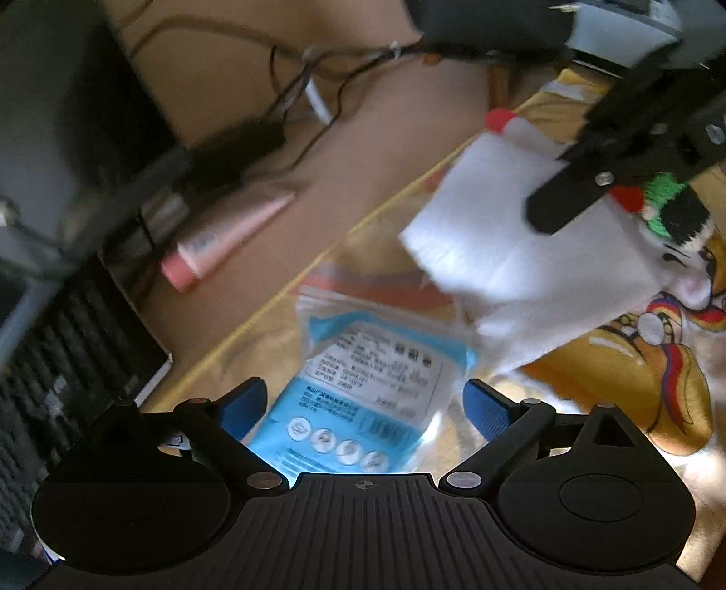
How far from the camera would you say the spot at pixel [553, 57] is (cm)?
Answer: 24.9 centimeters
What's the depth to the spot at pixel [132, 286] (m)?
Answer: 0.259 meters
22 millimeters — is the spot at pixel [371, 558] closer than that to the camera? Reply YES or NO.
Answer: NO
